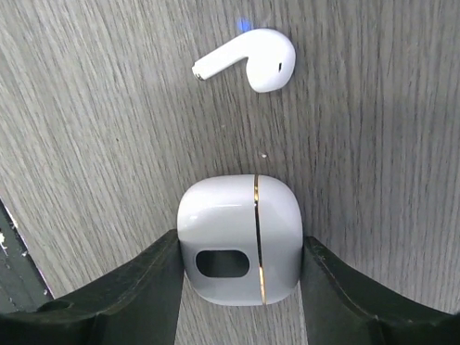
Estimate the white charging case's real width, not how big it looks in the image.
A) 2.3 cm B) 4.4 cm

B)

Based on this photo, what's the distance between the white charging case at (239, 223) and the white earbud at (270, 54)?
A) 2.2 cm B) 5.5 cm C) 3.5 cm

B)

